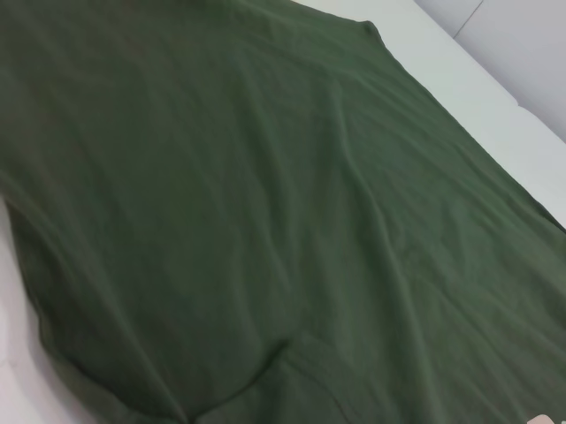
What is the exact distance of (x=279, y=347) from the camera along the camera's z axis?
0.771 feet

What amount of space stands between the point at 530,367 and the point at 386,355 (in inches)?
4.70

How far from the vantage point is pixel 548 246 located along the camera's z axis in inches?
18.78

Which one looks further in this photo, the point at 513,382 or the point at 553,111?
the point at 553,111

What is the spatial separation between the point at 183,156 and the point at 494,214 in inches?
11.51

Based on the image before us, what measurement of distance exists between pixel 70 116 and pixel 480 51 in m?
0.816

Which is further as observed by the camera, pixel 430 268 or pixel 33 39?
pixel 430 268

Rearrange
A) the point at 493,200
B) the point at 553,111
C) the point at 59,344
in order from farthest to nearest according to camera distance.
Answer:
1. the point at 553,111
2. the point at 493,200
3. the point at 59,344

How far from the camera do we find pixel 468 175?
0.500m

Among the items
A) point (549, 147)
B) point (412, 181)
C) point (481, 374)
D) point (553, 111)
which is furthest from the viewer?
point (553, 111)

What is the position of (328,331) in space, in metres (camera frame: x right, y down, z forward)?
(0.024, 0.056, 0.257)

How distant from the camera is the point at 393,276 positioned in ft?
1.033

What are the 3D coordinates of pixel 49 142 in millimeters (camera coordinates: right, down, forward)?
(-105, -34, 250)

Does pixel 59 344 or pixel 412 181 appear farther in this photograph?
pixel 412 181

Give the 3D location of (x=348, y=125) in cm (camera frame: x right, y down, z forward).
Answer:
(5.8, -7.4, 44.0)

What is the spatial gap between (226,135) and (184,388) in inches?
7.05

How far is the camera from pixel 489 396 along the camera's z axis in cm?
29.0

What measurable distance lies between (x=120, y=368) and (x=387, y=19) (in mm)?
707

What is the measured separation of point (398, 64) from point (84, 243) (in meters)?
0.502

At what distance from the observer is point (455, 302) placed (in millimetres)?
337

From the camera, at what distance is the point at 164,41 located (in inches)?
14.89

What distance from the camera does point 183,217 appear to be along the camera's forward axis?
263 millimetres

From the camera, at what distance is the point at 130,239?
236 mm
